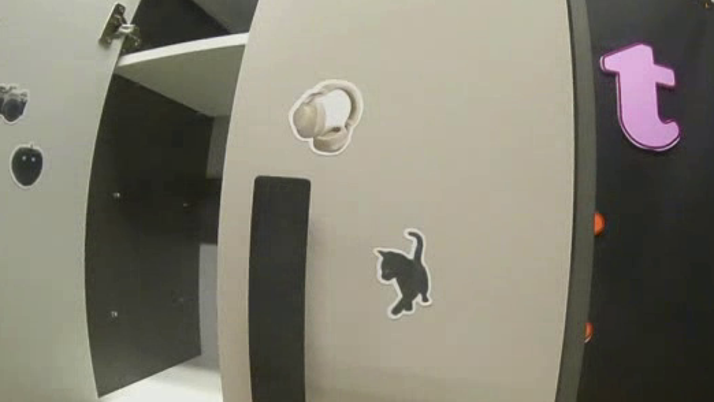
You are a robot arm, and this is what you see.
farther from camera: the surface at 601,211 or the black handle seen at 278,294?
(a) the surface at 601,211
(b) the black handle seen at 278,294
a
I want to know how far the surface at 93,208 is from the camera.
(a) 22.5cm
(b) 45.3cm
b
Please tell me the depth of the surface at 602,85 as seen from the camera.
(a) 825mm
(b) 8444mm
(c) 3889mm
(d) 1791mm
a
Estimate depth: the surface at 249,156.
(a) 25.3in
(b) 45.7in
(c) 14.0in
c
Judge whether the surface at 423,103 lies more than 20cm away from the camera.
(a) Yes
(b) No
a
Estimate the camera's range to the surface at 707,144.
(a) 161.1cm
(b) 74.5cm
b
